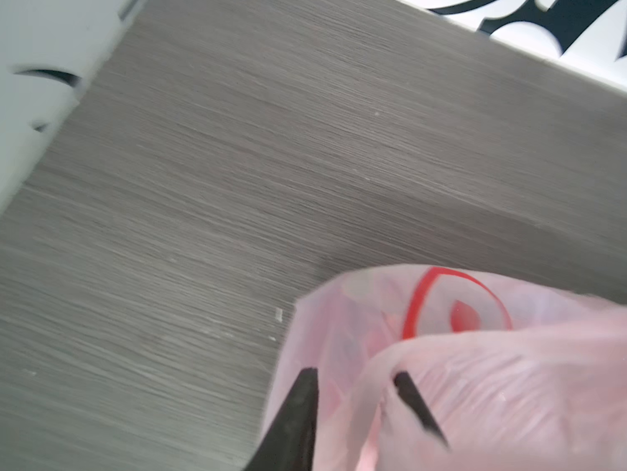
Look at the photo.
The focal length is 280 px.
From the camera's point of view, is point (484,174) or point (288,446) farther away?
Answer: point (484,174)
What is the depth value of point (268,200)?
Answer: approx. 10.6 inches
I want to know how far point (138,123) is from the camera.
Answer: approx. 11.3 inches
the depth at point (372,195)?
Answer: approx. 10.8 inches
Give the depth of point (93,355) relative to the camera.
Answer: approx. 9.3 inches
